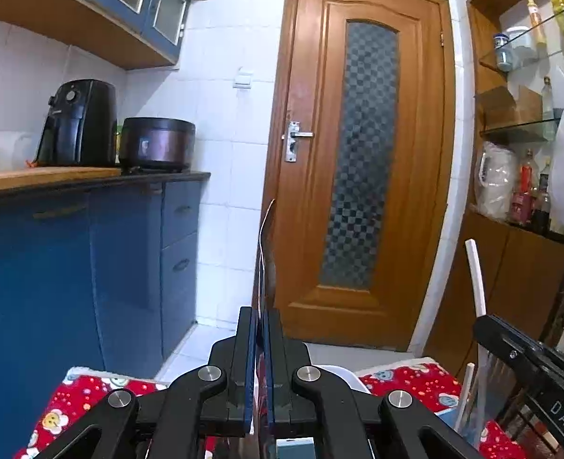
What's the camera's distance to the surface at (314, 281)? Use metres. 1.35 m
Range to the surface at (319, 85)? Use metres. 1.18 m
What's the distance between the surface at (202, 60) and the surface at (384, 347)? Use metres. 1.72 m
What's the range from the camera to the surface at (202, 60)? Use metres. 1.21 m
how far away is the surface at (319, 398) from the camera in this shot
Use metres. 0.07 m
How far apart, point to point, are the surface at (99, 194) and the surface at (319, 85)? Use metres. 1.01 m
